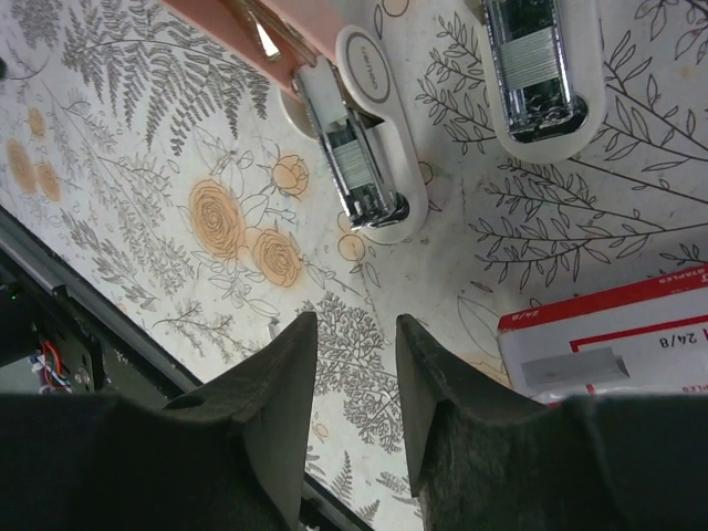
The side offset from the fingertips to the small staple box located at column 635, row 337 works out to 0.070 m to the right.
